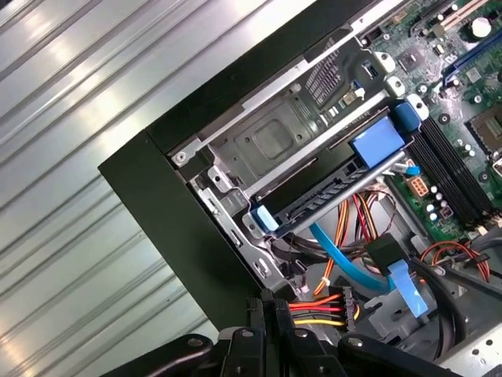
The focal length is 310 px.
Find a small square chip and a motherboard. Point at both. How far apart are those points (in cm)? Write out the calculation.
Small square chip: pixel (410, 59), depth ≈ 32.2 cm
Motherboard: pixel (443, 43), depth ≈ 32.2 cm
Offset across the image ≈ 3.8 cm
Depth offset = 32.2 - 32.2 = 0.0 cm
Total distance = √(offset across the image² + depth offset²) = √(3.8² + 0.0²) = 3.8 cm
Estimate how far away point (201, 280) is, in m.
0.18
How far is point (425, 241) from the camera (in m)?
0.34
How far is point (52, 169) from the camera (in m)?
0.35
